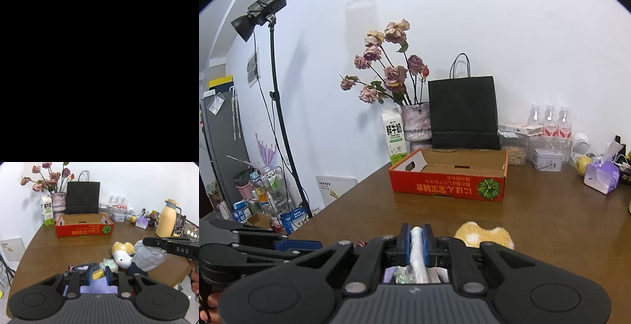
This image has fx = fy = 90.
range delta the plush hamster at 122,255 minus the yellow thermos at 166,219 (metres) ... -0.204
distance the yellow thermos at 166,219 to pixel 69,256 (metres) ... 0.684
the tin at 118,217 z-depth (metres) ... 0.774
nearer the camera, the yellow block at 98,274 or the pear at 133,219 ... yellow block
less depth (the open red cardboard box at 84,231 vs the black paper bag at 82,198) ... open red cardboard box
